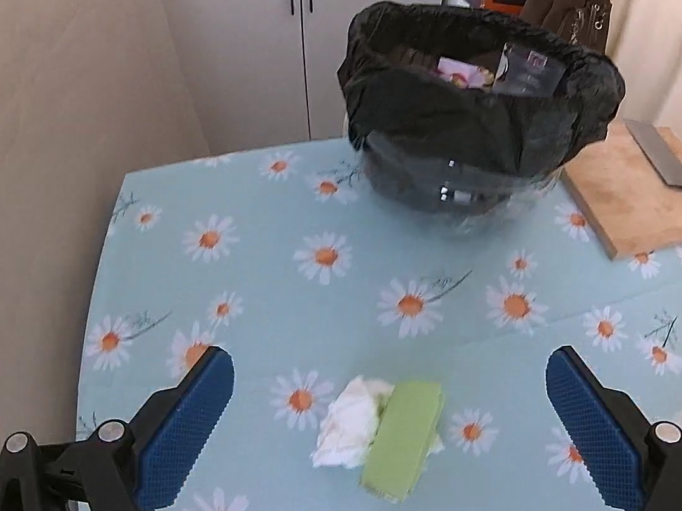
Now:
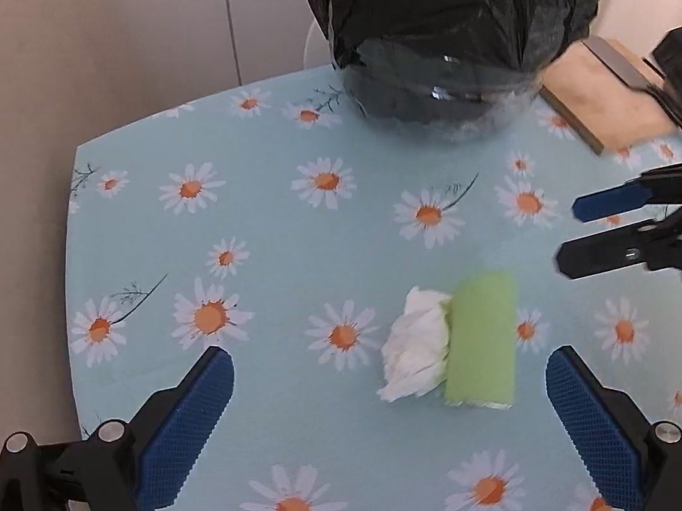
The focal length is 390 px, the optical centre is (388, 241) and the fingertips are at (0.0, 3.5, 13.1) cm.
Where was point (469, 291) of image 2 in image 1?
[404, 390]
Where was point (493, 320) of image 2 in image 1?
[415, 423]
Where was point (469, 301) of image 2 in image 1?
[401, 400]
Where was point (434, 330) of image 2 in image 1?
[363, 418]
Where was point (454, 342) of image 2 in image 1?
[380, 432]
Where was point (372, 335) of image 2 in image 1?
[325, 405]
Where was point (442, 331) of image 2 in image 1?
[371, 420]
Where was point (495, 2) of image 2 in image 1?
[485, 110]
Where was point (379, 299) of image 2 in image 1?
[340, 375]
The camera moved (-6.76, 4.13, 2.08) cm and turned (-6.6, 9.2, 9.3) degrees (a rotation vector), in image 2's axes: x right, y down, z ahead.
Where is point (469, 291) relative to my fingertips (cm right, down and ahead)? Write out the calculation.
In image 1: (404, 390)
Lens distortion: small
With the camera's turn undone = (404, 390) rotated by (6.6, -9.2, -9.3) degrees = (362, 341)
Parallax in x = 362 - 469 = -107 px
Pixels from centre = 362 - 388 = -26 px
Depth = (focal length * move right - pixels from centre * move ahead) / parallax = (390 * (-6.76) - (-26) * 2.08) / (-107) = (-2636.4 - (-54.08)) / (-107) = -2582.32 / (-107) = 24.1 cm
Right of the camera = (x - centre x) * depth / focal length = (469 - 388) * 24.1 / 390 = 5.0 cm
Down from the camera = (y - centre y) * depth / focal length = (291 - 241) * 24.1 / 390 = 3.1 cm
From the fingertips = (right, down, depth) - fingertips = (5.0, 3.1, 24.1) - (0.0, 3.5, 13.1) = (5.0, -0.4, 11.0) cm
Between the fingers? no
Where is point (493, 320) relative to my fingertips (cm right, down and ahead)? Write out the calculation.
In image 1: (415, 423)
Lens distortion: significant, but it mostly cancels in the depth
With the camera's turn undone = (415, 423) rotated by (6.6, -9.2, -9.3) degrees = (377, 369)
Parallax in x = 377 - 493 = -116 px
Pixels from centre = 377 - 388 = -11 px
Depth = (focal length * move right - pixels from centre * move ahead) / parallax = (390 * (-6.76) - (-11) * 2.08) / (-116) = (-2636.4 - (-22.88)) / (-116) = -2613.52 / (-116) = 22.5 cm
Right of the camera ~ 6.3 cm
Down from the camera ~ 4.7 cm
From the fingertips = (right, down, depth) - fingertips = (6.3, 4.7, 22.5) - (0.0, 3.5, 13.1) = (6.3, 1.2, 9.4) cm
Between the fingers? no
